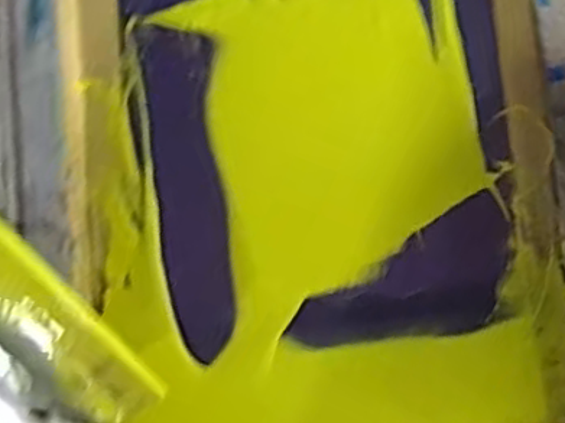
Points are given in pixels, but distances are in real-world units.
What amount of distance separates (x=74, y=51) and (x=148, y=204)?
112 millimetres

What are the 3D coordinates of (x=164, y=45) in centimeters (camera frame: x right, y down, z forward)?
(-7.3, -11.0, 60.5)

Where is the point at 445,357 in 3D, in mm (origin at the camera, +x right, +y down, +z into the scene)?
(101, 91, 533)

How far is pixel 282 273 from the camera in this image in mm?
571

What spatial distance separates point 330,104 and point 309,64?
3.0 cm

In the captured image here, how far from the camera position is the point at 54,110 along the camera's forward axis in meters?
0.60

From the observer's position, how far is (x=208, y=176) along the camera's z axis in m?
0.60

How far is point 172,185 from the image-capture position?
604mm

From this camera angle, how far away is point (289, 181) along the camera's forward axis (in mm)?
573

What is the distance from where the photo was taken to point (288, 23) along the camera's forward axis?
57.7cm

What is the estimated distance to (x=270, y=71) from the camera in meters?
0.58

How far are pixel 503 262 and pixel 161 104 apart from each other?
0.818 ft

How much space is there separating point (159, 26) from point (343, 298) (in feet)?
0.71

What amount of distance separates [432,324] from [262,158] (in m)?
0.15

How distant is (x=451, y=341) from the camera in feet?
1.75

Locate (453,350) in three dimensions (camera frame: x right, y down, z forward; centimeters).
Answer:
(10.6, 8.7, 53.2)

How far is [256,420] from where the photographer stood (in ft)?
1.85
